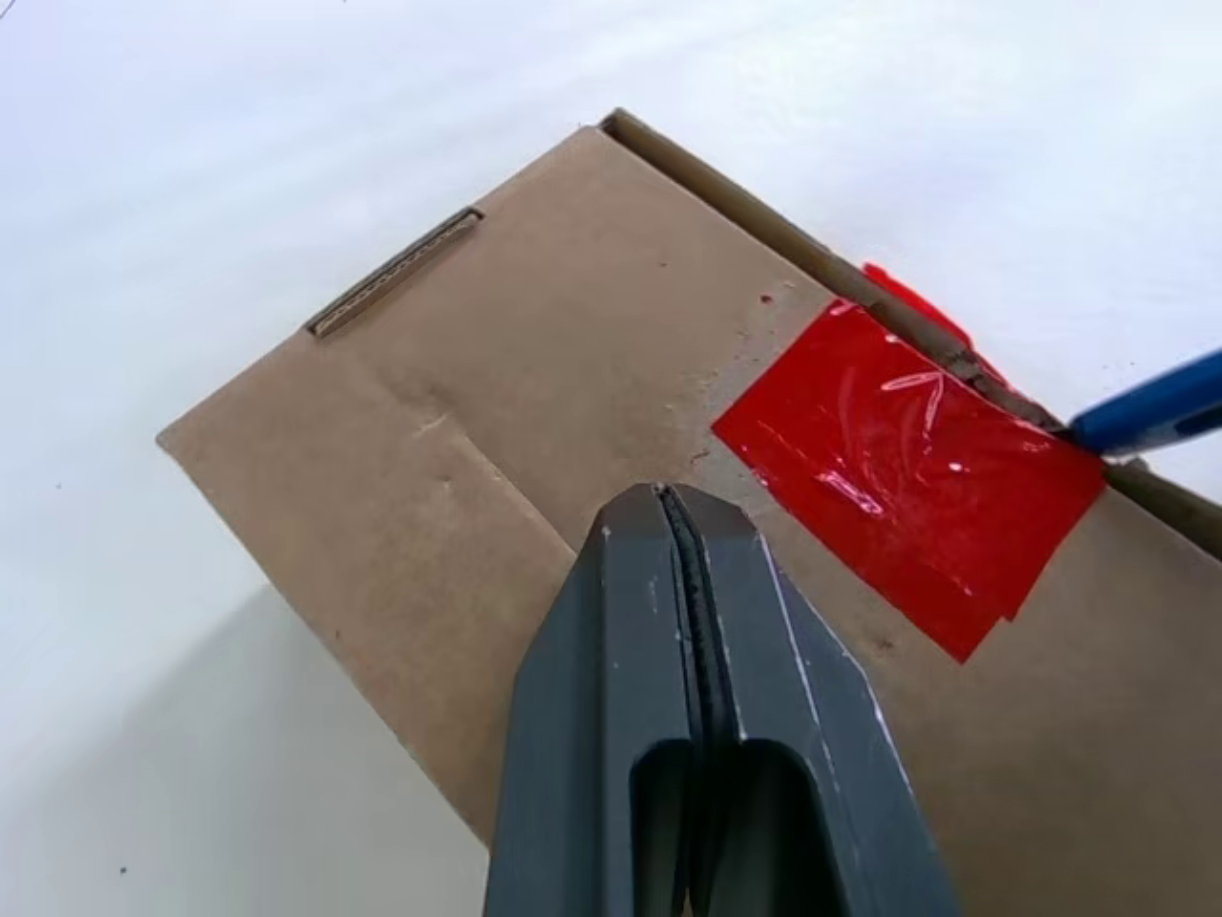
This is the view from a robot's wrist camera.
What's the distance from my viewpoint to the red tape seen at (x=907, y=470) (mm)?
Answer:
109 mm or so.
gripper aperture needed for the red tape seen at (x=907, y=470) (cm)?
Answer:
The red tape seen at (x=907, y=470): about 4.8 cm.
